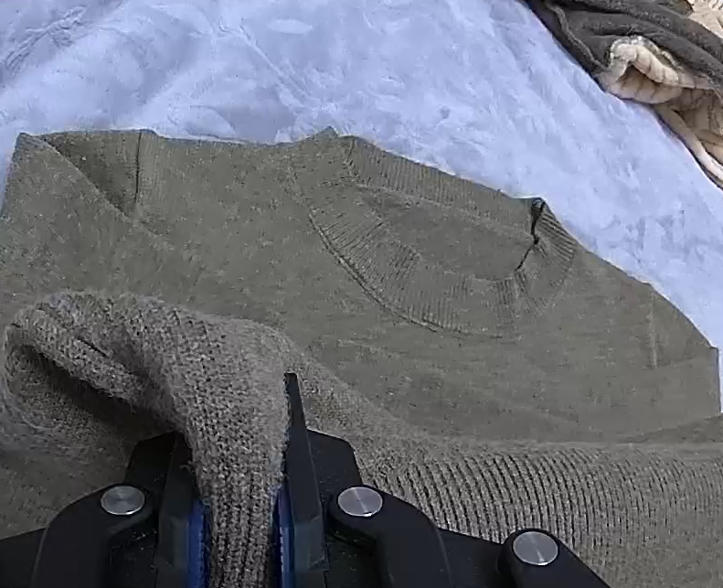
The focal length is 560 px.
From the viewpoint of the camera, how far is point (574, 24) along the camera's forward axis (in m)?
0.461

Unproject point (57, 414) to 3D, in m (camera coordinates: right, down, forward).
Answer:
(-0.065, 0.028, 0.108)

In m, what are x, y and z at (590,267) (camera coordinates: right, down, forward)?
(0.148, -0.014, 0.340)

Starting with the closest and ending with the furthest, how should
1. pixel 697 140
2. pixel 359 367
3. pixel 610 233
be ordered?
1. pixel 359 367
2. pixel 610 233
3. pixel 697 140

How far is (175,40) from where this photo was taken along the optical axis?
0.277 m

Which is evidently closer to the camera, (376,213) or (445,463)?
(445,463)

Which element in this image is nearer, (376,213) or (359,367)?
(359,367)

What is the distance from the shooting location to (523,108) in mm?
392

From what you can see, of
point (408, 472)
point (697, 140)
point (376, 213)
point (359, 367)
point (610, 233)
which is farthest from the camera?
point (697, 140)

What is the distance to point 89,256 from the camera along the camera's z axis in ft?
0.647

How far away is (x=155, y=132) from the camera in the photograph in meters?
0.248

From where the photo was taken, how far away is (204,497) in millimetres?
87

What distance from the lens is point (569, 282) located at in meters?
0.328

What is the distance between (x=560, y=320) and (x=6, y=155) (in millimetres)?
302

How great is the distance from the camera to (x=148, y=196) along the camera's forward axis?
22.1 cm

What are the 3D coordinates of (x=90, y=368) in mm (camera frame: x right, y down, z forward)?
(-54, 16, 105)

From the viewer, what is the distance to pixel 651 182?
0.418 m

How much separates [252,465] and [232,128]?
0.214 meters

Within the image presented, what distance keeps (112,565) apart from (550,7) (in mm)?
555

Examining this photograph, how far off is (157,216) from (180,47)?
0.392 ft

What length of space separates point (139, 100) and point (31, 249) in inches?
4.24

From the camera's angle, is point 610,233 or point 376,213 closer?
point 376,213

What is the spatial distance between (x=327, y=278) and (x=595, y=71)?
0.371m
